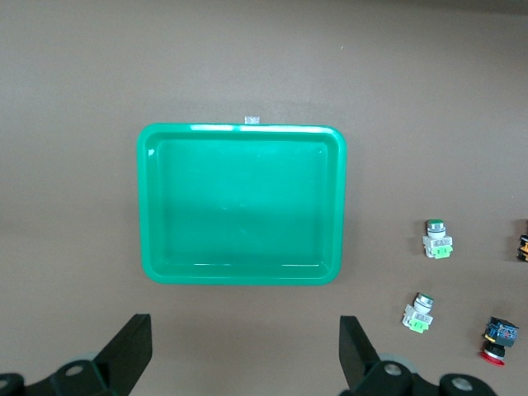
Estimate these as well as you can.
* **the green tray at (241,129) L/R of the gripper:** left
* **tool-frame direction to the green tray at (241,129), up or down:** up
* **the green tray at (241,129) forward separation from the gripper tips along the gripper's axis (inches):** 13.6
